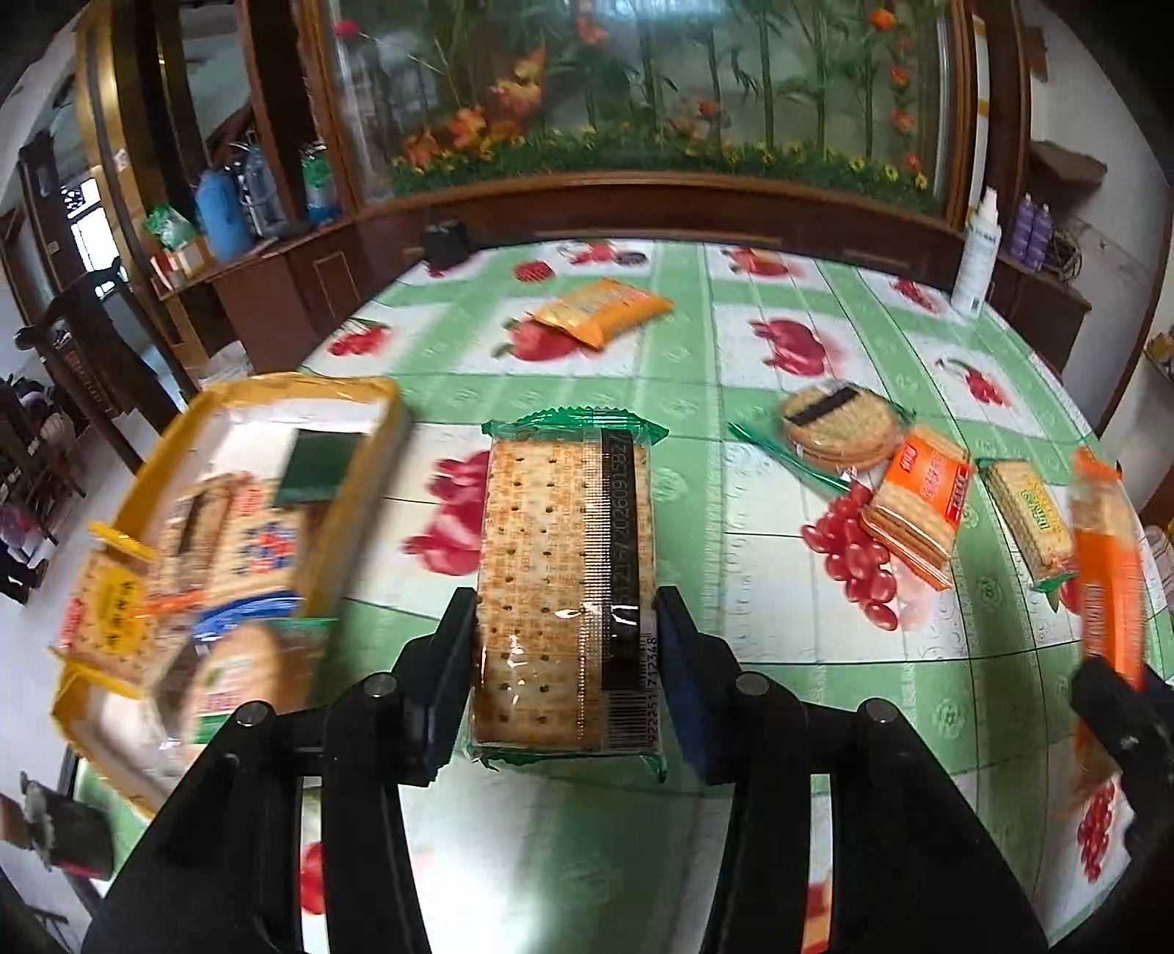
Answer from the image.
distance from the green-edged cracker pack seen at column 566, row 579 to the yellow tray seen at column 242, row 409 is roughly 32.7 centimetres
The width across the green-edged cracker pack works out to 4.5 centimetres.
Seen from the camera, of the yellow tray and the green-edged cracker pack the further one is the yellow tray.
